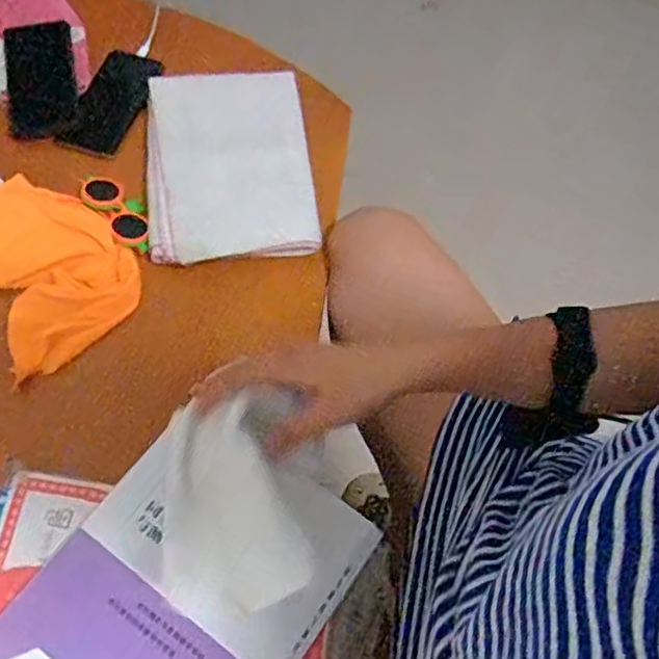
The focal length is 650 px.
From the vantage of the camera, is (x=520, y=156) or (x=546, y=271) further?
(x=546, y=271)

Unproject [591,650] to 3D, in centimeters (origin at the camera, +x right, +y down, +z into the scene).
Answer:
(10.9, 13.4, 27.2)

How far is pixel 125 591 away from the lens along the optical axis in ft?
1.70

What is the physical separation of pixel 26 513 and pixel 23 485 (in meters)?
0.02

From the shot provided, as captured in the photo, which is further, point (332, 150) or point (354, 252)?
point (332, 150)

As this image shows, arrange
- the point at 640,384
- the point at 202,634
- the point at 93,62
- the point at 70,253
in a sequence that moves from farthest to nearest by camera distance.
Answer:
1. the point at 93,62
2. the point at 70,253
3. the point at 202,634
4. the point at 640,384

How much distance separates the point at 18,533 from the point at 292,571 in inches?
9.07

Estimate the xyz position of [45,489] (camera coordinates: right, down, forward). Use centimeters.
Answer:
(-24.1, 13.5, 55.3)

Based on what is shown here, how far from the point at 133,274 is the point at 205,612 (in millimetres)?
332

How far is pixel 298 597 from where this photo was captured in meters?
0.52

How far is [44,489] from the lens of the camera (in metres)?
0.55

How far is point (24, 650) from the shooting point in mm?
496

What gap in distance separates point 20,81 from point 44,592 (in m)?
0.55

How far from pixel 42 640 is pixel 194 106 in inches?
21.43

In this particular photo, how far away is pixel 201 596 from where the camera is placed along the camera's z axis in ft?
1.69

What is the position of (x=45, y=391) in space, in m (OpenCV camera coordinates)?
(-0.271, 0.059, 0.624)

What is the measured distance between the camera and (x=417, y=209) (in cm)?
81.0

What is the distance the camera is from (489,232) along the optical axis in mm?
793

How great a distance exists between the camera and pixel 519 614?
1.081 feet

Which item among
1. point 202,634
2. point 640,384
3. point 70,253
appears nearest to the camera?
point 640,384

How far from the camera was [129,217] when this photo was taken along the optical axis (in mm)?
694

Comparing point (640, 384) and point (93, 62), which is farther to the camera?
point (93, 62)

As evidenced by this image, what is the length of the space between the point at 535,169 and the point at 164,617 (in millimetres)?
549
